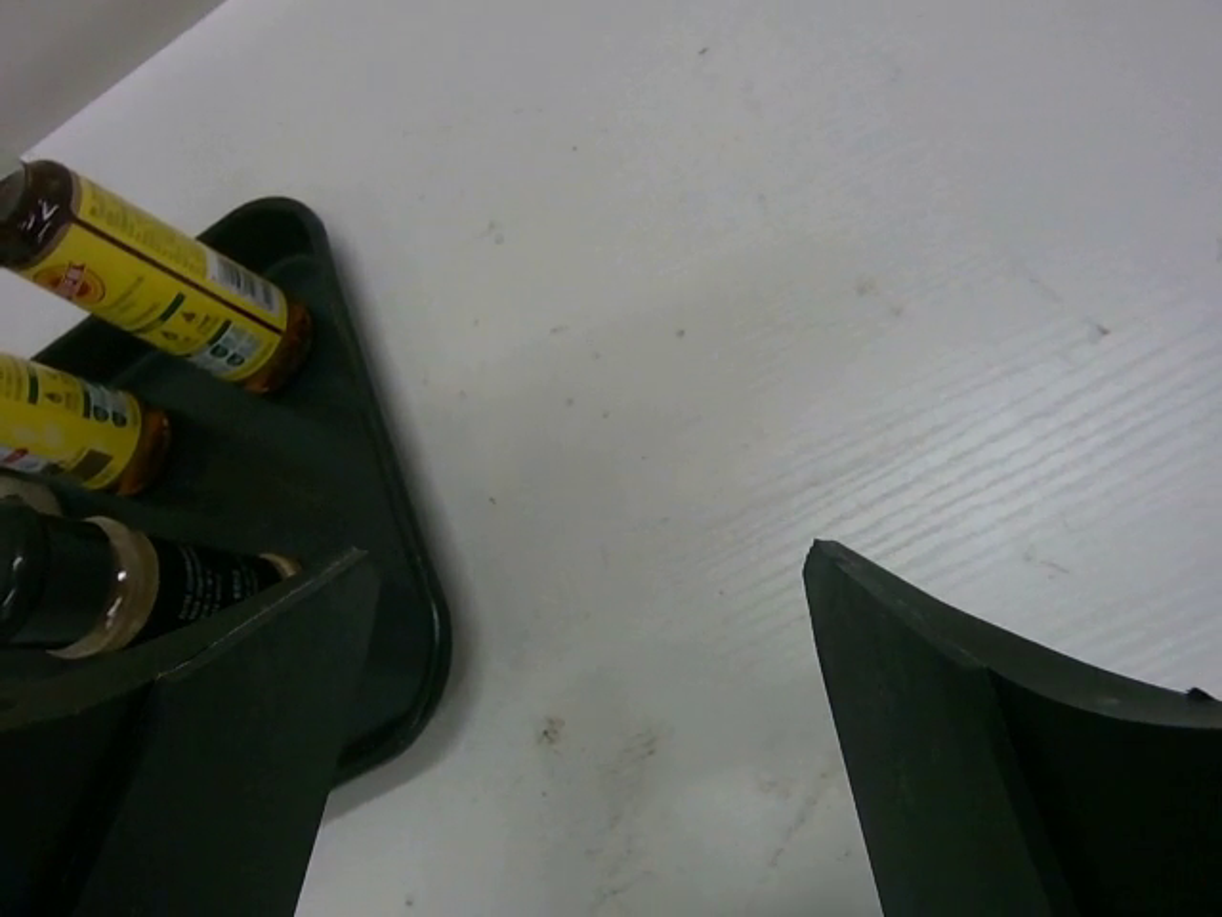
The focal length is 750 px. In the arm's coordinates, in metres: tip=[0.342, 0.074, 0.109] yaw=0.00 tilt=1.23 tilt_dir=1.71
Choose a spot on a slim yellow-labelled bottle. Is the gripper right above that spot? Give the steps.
Slim yellow-labelled bottle: at (73, 237)
Going straight down, the gripper lands at: (711, 618)
Gap right in the image ≈ -0.164 m
Gap up in the image ≈ 0.113 m
Image right, in the arm's axes = (cos(yaw), sin(yaw)) = (cos(0.00), sin(0.00)) = (1.000, 0.000)
Image up, in the arm's axes = (-sin(yaw), cos(yaw)) = (0.000, 1.000)
Move = gap right * image right + gap up * image up = -0.164 * (1.000, 0.000) + 0.113 * (0.000, 1.000) = (-0.164, 0.113) m
New position = tip + move = (0.342, 0.074) + (-0.164, 0.113) = (0.178, 0.187) m
Length of the move = sqrt((-0.164)^2 + 0.113^2) = 0.199 m
Lined up (within 0.02 m)? 0.199 >= 0.02, so no
